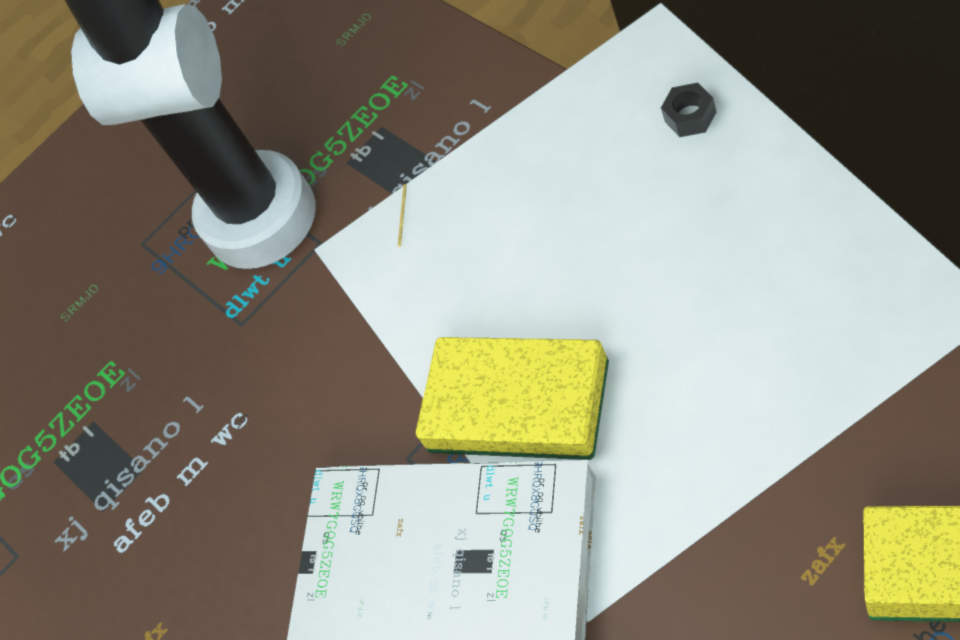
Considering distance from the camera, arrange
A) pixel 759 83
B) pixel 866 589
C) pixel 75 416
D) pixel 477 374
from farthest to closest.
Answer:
pixel 759 83
pixel 75 416
pixel 477 374
pixel 866 589

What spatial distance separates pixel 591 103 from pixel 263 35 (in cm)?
30.1

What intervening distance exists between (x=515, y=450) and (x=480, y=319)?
0.111 metres

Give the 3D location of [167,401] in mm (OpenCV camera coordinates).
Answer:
(-222, 58, 1043)

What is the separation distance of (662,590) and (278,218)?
1.278 feet

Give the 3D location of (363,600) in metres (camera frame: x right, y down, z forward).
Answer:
(-0.071, 0.171, 0.893)

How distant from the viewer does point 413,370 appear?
99.6 centimetres

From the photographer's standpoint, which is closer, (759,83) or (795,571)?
(795,571)

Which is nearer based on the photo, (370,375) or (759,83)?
(370,375)

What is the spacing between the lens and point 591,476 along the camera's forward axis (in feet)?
3.000

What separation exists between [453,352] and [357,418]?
84mm

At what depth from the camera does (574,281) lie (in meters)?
0.994

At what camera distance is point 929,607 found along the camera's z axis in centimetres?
79.5

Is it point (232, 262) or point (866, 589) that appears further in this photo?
point (232, 262)

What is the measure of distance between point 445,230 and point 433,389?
0.476ft

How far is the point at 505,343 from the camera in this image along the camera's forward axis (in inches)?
37.54

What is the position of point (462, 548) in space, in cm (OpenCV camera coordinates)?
(-1.1, 13.9, 89.2)

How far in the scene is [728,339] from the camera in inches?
36.96

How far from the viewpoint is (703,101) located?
101.8 cm

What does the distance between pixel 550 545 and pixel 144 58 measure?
391 mm

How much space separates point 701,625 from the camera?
0.851 metres

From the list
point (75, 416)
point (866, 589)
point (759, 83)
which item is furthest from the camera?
point (759, 83)

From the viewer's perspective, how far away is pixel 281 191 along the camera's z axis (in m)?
1.064
